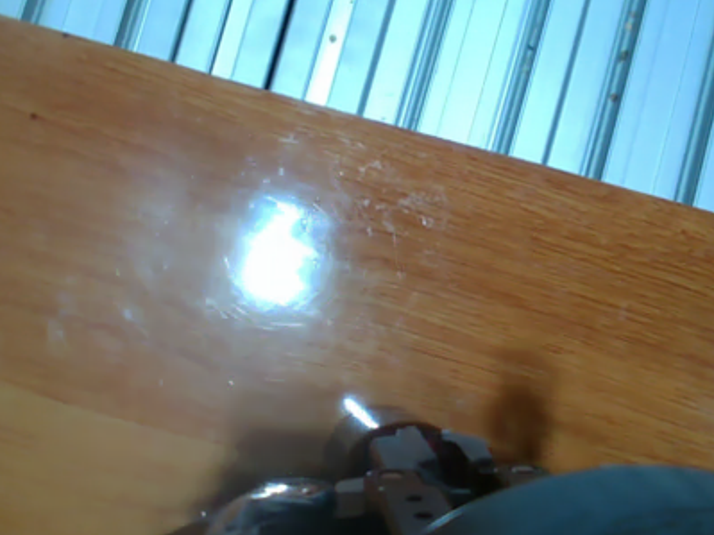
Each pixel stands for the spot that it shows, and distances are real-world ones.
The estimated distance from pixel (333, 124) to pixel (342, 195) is 3.4 cm.
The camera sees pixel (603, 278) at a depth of 38.8 cm.
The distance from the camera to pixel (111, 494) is 35.3 cm.
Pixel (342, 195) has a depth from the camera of 37.8 cm.
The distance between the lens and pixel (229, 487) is 35.9 cm.
